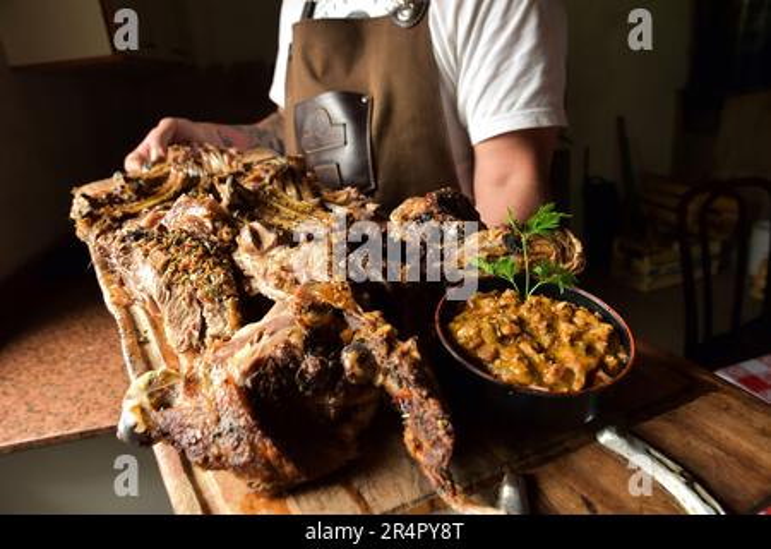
Q1. Teleop here, how wide is the brown bowl @ (530,397) so I can set the jaws?
A. 77 mm B. 140 mm
A1. B.

Q2. Judging from the image, how far is the fresh herb sprig @ (538,270) from the brown bowl @ (530,397)?
A. 547 mm B. 260 mm C. 124 mm D. 59 mm
A2. C.

Q3. Edge to edge, how wide is the fresh herb sprig @ (538,270)?
A. 133 mm B. 83 mm C. 52 mm
A3. B.

